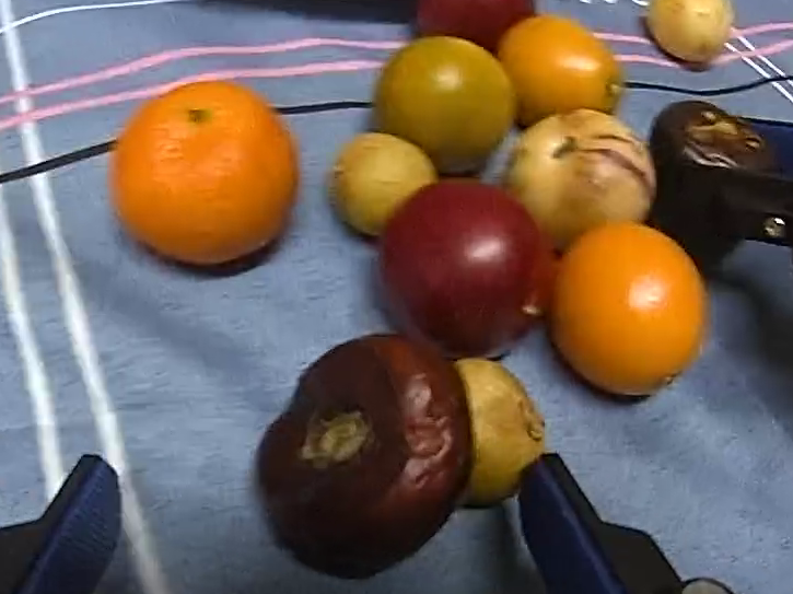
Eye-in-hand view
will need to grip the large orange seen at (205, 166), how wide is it 4.2 cm
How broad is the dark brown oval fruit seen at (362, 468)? 3.3 cm
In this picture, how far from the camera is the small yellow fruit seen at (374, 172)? 15.7 cm
